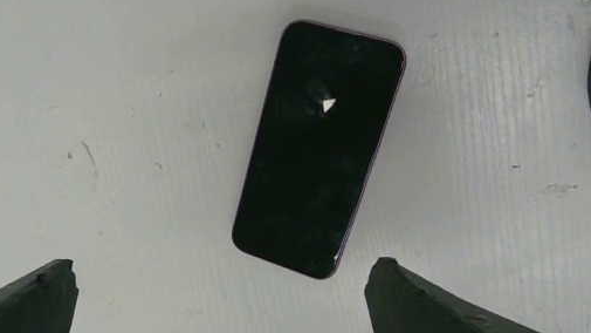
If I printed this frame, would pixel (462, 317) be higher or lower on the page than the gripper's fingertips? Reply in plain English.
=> In the frame, pixel (462, 317) appears lower than the gripper's fingertips.
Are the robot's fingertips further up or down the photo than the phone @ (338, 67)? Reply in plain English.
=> In the photo, the robot's fingertips appear further down.
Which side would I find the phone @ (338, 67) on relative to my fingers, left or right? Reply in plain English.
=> Easy: right.
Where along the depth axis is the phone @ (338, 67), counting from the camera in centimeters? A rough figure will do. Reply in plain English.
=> 28 cm from the camera.
